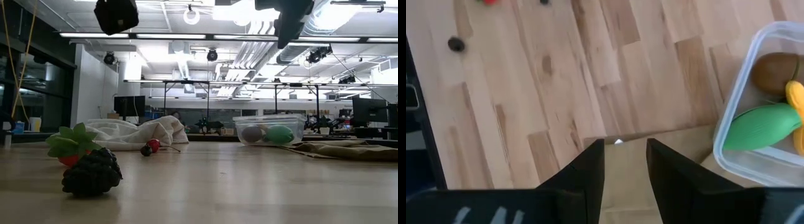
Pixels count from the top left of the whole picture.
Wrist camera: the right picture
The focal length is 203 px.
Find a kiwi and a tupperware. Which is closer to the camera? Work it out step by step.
Kiwi: at (774, 70), depth ≈ 23.3 cm
Tupperware: at (770, 99), depth ≈ 26.8 cm
Depths: 23.3 < 26.8
Closer: kiwi
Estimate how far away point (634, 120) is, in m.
0.312
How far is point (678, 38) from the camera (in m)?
0.297
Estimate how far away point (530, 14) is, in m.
0.332
